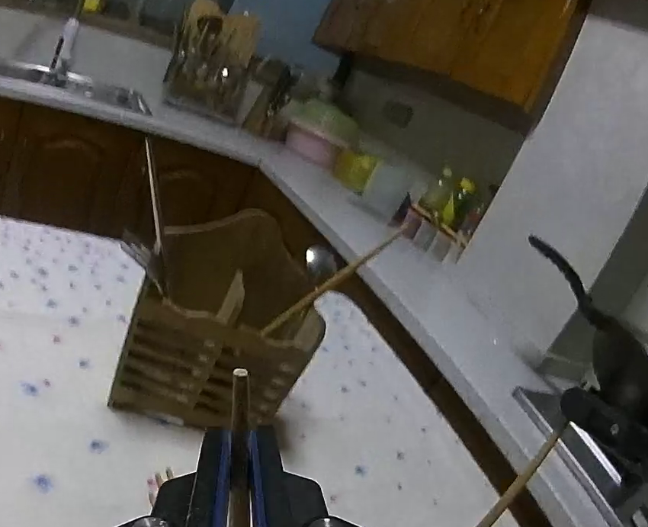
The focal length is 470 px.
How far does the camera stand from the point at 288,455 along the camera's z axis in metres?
0.41

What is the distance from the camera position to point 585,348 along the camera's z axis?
951mm

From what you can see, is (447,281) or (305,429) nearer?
(305,429)

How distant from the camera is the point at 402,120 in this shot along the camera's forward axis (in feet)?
5.83

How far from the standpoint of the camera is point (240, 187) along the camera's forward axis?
4.680 feet

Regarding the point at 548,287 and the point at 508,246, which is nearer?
the point at 548,287

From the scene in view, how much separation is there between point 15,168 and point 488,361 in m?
1.25

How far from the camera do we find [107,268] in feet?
1.78

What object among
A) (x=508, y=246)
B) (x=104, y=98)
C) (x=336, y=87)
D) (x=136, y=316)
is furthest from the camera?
(x=336, y=87)

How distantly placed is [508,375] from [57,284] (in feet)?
2.35

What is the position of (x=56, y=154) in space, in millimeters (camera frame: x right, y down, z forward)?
(-715, -322, 1121)

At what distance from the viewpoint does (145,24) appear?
158.6 centimetres

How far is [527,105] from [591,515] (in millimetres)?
854

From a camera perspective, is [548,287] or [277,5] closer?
[548,287]

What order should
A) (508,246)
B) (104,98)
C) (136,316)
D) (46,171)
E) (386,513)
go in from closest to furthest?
(136,316)
(386,513)
(508,246)
(46,171)
(104,98)

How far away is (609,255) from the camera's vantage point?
2.677 ft

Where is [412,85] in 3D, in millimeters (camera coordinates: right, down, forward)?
(362, -694, 1728)

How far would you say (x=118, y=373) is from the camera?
1.122 feet

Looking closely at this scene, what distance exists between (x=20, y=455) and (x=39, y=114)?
1097 mm

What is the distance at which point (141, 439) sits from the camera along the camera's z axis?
339mm

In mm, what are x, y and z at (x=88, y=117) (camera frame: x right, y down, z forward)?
(-616, -415, 1120)

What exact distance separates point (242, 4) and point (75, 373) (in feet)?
6.12

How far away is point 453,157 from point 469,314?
73.2 cm
